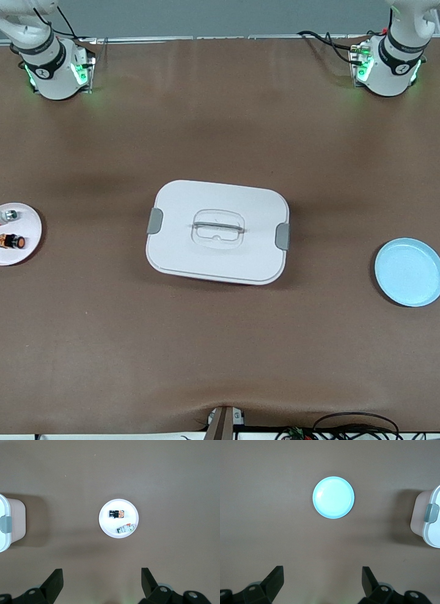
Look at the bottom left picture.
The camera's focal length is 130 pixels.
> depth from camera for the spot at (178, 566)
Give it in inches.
25.8 inches
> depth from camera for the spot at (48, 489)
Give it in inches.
24.9 inches
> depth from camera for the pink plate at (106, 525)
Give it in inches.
25.2 inches
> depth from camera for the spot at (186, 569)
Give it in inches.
25.8 inches
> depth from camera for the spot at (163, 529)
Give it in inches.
25.1 inches
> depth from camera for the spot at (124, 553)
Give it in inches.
25.9 inches
